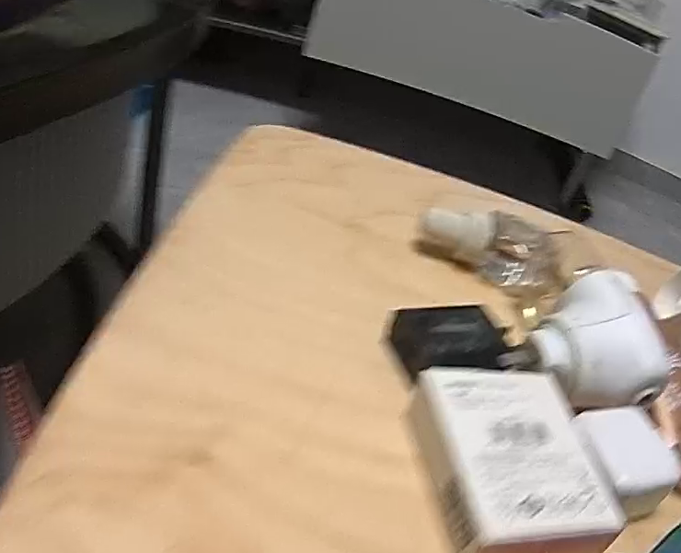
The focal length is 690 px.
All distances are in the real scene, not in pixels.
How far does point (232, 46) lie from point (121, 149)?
1111mm

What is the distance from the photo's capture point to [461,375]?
0.26m

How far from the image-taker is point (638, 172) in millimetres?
1724

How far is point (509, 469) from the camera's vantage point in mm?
230

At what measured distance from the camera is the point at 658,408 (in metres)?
0.30

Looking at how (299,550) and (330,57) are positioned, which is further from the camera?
(330,57)

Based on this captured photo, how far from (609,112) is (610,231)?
334 millimetres

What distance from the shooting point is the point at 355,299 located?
1.087 feet

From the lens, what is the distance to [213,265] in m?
0.33

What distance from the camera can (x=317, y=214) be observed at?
0.39m

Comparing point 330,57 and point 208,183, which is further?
point 330,57

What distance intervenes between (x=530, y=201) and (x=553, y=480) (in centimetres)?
125.0

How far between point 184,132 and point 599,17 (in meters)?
0.81

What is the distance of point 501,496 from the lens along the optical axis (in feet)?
0.72

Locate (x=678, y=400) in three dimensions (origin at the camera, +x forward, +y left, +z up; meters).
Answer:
(0.303, -0.165, -0.056)

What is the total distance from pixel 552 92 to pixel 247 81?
691mm

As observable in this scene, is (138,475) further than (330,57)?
No

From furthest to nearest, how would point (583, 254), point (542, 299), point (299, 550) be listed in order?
point (583, 254) > point (542, 299) > point (299, 550)

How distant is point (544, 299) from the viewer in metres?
0.37

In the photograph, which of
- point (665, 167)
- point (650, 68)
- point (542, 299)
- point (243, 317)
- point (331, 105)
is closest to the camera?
point (243, 317)

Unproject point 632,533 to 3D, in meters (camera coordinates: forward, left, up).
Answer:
(0.252, -0.122, -0.103)

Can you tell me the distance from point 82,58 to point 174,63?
3.58 inches

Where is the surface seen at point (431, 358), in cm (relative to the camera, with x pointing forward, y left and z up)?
(28.2, -3.8, -3.4)
